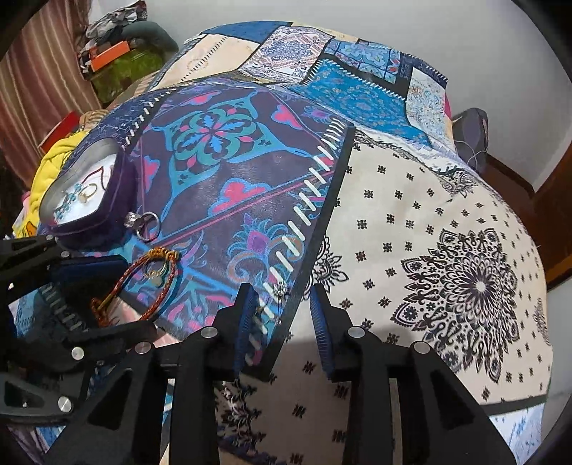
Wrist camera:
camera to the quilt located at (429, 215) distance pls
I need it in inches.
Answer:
5.2
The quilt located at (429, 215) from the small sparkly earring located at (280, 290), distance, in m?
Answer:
0.118
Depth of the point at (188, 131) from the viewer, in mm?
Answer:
165
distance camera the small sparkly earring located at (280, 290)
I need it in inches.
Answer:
5.0
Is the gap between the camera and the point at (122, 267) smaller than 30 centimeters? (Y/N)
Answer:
Y
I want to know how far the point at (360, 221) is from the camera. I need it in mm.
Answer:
136
